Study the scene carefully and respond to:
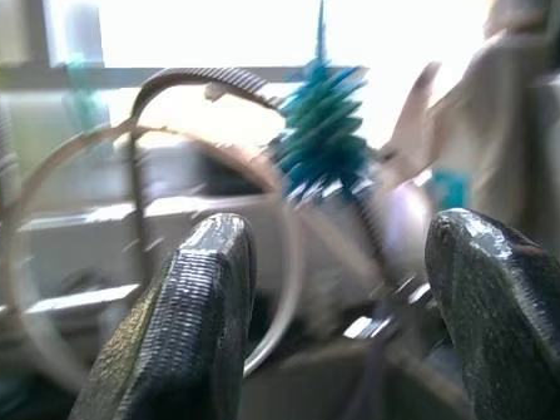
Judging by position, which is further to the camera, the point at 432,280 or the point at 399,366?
the point at 399,366

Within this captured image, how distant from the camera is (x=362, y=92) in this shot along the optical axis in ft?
1.025

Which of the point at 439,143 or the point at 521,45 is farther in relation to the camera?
the point at 439,143

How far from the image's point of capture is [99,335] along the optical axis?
0.403m

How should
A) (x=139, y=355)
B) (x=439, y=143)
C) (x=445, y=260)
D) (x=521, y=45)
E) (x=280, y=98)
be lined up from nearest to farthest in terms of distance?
(x=139, y=355)
(x=445, y=260)
(x=280, y=98)
(x=521, y=45)
(x=439, y=143)

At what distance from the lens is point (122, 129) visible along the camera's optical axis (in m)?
0.395

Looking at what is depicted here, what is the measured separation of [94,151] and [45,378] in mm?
185

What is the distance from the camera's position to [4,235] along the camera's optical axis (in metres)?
0.373

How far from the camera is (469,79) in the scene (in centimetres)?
40.1

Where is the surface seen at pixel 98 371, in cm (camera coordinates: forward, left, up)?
(6.2, 2.2, -2.0)

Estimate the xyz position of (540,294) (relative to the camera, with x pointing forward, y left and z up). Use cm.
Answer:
(6.4, -3.4, -1.1)

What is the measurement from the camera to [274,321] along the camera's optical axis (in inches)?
18.38

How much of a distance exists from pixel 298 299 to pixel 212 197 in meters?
0.130

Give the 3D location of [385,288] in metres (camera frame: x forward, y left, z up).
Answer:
(0.323, -0.068, -0.051)

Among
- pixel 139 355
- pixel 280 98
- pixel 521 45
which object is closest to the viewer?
pixel 139 355

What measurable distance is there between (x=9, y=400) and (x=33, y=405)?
0.018 metres

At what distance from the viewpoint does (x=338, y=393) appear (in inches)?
18.82

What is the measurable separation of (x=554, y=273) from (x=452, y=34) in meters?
0.450

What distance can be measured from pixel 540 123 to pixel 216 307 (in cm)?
37.3

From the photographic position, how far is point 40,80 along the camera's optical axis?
1.418 feet

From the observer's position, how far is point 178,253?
0.077m

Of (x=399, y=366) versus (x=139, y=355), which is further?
(x=399, y=366)

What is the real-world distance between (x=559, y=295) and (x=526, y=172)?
1.175 feet
